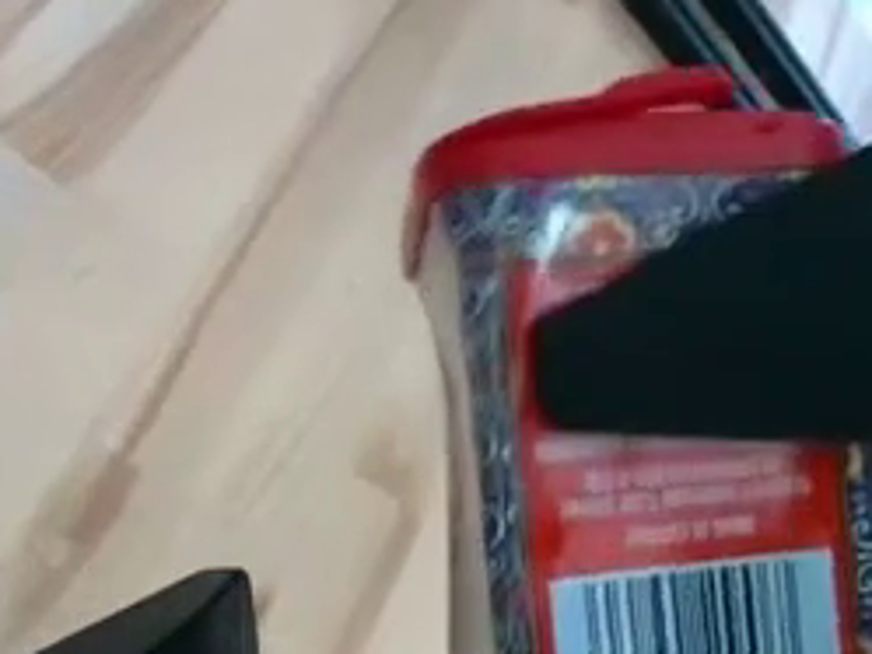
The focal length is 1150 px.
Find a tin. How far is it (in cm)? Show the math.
Position in the image: (681, 526)
Edge pixels: (452, 520), (859, 475)
Apparent span = √((859 - 452)² + (520 - 475)²) = 409 px
True span ≈ 4.2 cm
Depth = focal length · true span / apparent span = 1150 · 4.2 / 409 = 11.8 cm
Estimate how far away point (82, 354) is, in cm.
37.2
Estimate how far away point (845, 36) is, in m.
0.74
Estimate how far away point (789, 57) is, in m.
0.66
